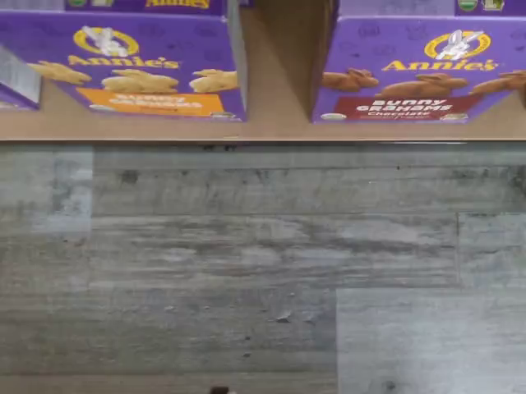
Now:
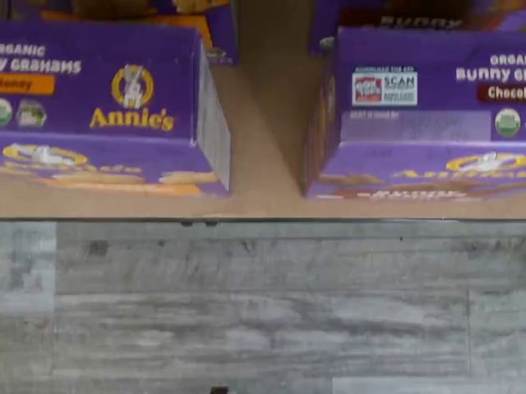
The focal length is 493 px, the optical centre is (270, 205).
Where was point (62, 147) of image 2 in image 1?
[121, 30]
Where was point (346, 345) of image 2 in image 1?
[348, 261]
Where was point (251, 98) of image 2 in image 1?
[264, 36]
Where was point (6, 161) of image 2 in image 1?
[71, 53]
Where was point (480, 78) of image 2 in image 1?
out of view
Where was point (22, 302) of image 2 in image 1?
[63, 223]
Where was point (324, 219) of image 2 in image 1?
[329, 143]
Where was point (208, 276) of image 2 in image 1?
[226, 201]
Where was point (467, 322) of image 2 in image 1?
[456, 241]
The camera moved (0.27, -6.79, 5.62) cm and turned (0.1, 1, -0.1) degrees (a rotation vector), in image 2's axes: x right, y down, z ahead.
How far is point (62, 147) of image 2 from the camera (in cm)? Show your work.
Match in image 1: (121, 30)
Lens distortion: small
Corrected for the turn = (121, 30) rotated by (-0.1, -1, 0.1) degrees = (112, 30)
Disparity in y = 30 − 147 = -117 px
Pixels from centre = 30 − 205 = -175 px
Depth = (focal length × move down − pixels from centre × move ahead) / disparity = (493 × (-6.79) − (-175) × 5.62) / (-117) = (-3347.47 − (-983.5)) / (-117) = -2363.97 / (-117) = 20.2 cm
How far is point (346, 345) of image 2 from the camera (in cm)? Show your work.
Match in image 1: (348, 261)
Lens distortion: small
Corrected for the turn = (348, 261) rotated by (-0.1, -1, 0.1) degrees = (339, 262)
Disparity in y = 262 − 345 = -83 px
Pixels from centre = 262 − 205 = 57 px
Depth = (focal length × move down − pixels from centre × move ahead) / disparity = (493 × (-6.79) − 57 × 5.62) / (-83) = (-3347.47 − 320.34) / (-83) = -3667.81 / (-83) = 44.2 cm
